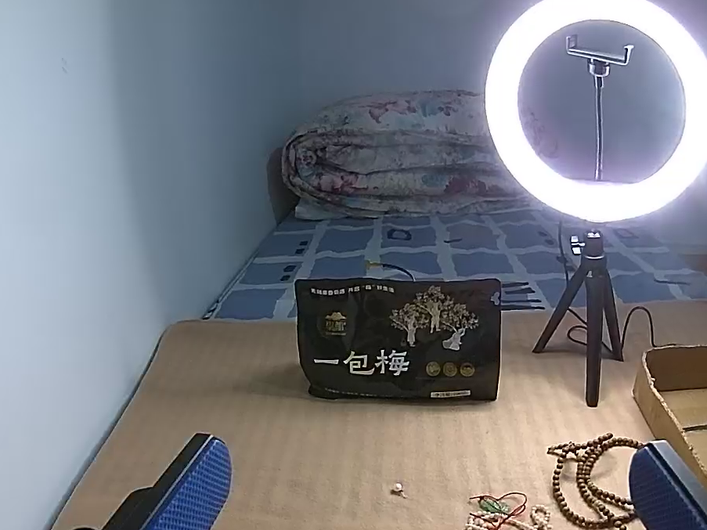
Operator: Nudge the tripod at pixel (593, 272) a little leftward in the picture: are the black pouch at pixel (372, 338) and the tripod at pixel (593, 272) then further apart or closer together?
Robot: closer together
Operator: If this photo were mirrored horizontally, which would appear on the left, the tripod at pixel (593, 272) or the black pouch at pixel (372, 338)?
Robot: the tripod
